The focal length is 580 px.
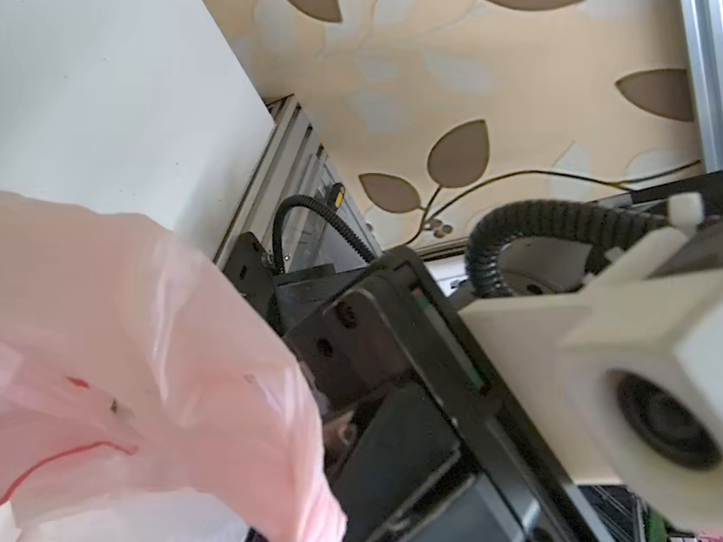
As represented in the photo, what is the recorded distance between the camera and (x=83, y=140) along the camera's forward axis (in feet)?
1.34

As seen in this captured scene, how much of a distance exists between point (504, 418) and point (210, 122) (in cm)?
46.4

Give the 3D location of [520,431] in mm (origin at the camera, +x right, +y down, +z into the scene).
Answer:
(41, 40, 163)

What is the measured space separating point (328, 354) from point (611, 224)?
0.273 feet

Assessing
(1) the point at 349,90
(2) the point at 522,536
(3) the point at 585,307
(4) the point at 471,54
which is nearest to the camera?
(3) the point at 585,307

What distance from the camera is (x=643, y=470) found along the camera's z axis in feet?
0.36

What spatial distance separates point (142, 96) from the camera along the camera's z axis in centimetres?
47.4

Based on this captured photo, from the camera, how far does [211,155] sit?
0.55 metres

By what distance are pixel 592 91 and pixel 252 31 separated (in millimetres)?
375

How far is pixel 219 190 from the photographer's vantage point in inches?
21.58

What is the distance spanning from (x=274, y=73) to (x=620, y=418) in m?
0.65

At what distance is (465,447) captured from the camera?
14.8cm

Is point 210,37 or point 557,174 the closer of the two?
point 210,37

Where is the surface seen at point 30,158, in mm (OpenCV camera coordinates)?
(-226, -71, 366)

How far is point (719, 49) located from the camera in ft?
1.87

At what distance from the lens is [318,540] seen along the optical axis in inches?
4.16

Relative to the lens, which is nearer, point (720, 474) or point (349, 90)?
point (720, 474)

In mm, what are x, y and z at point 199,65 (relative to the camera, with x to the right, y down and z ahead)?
(-161, -188, 551)

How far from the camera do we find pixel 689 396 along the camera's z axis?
0.09 meters

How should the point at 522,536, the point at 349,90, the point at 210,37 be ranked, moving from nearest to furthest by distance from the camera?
the point at 522,536, the point at 210,37, the point at 349,90

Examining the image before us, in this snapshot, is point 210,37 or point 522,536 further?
point 210,37

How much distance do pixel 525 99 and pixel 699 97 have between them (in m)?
0.16

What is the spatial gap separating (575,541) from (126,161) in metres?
0.40
